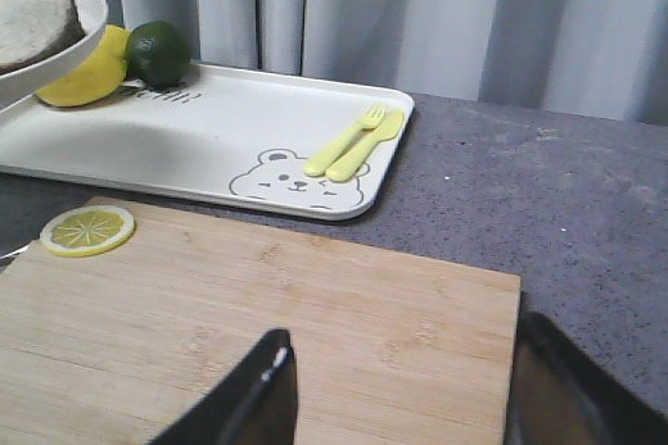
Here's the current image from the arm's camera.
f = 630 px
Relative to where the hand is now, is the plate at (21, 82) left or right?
I'm going with left.

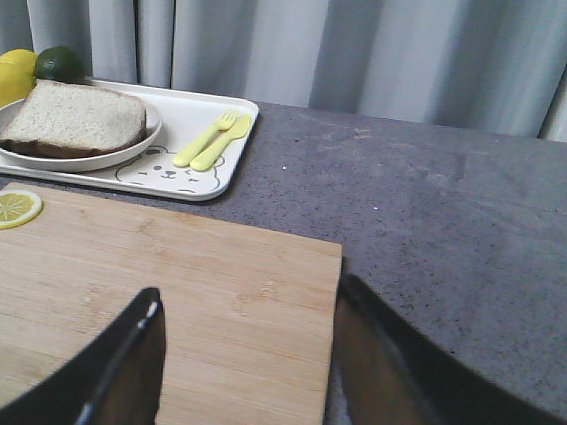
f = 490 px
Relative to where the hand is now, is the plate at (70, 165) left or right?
I'm going with left.

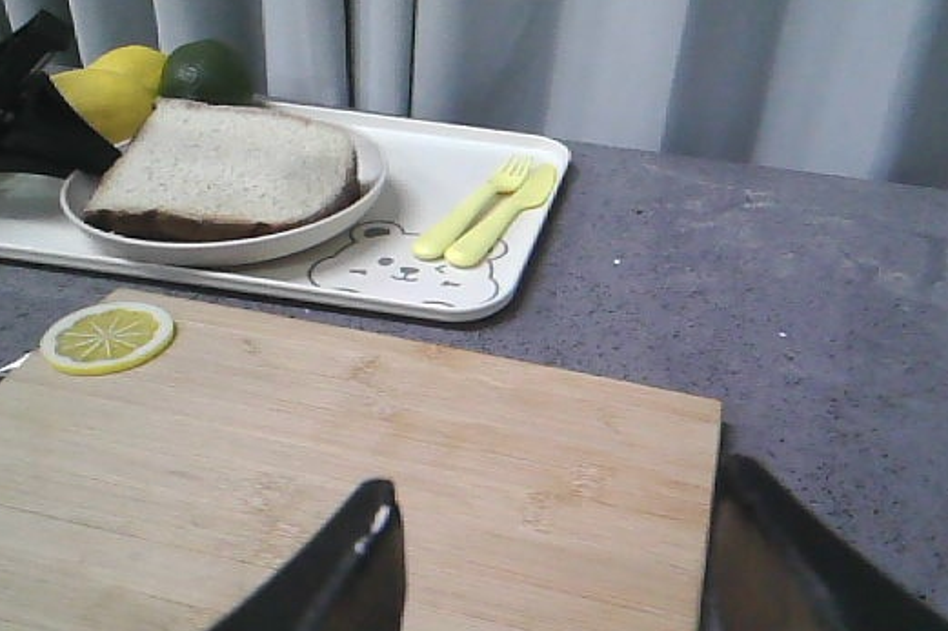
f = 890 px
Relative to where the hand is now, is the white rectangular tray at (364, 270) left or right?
I'm going with left.

